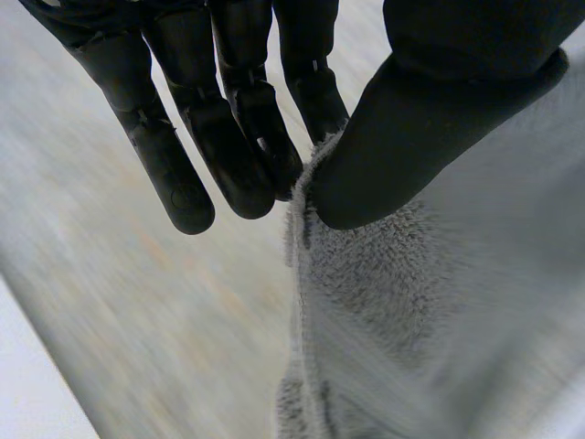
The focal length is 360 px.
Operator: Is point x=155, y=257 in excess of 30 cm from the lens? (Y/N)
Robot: Y
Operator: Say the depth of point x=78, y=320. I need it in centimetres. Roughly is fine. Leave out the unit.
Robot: 57
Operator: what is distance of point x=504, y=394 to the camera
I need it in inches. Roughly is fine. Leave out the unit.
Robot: 21
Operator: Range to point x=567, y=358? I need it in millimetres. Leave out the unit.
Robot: 536
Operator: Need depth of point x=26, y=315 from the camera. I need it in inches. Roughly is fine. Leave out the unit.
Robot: 23
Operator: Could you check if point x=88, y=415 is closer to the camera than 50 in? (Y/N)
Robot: Y
